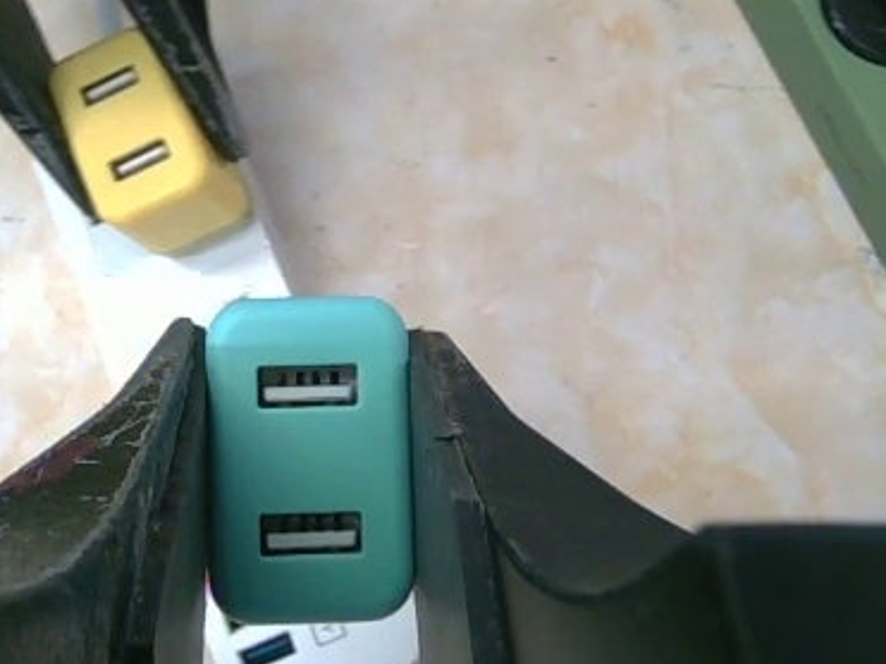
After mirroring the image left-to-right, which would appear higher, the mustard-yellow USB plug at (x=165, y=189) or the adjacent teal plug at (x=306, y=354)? the mustard-yellow USB plug
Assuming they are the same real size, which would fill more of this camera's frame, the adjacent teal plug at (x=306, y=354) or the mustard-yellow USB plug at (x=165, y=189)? the adjacent teal plug
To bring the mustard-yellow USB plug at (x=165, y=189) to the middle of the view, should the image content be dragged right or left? right
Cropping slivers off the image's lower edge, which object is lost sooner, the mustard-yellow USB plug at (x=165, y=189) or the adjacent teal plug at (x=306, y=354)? the adjacent teal plug
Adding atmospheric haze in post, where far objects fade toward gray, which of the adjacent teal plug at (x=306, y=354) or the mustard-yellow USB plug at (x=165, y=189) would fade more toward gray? the mustard-yellow USB plug
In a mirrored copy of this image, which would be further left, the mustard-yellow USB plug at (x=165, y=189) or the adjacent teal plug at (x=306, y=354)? the adjacent teal plug
